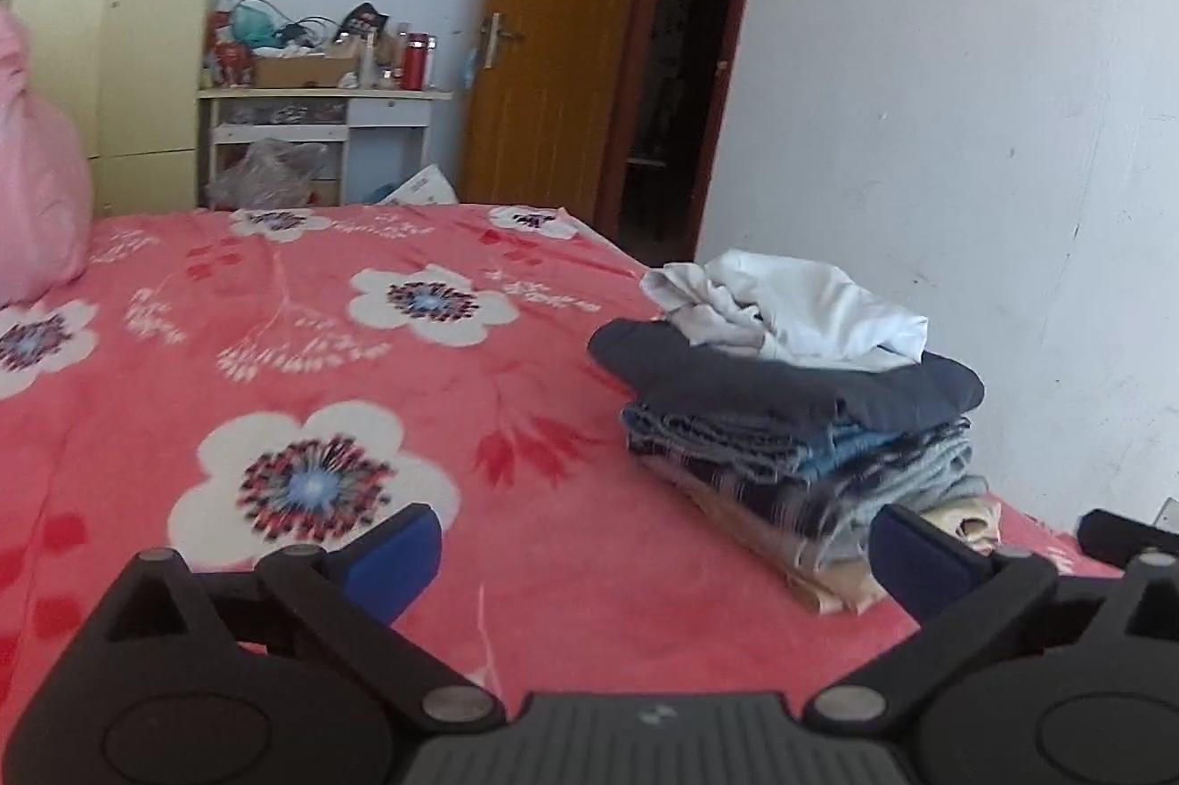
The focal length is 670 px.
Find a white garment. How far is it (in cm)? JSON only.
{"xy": [790, 311], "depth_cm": 53.4}
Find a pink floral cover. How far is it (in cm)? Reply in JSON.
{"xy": [236, 386], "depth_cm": 57.1}
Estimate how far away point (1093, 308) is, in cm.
111.5
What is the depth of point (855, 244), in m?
1.646
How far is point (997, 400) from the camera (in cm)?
132.7
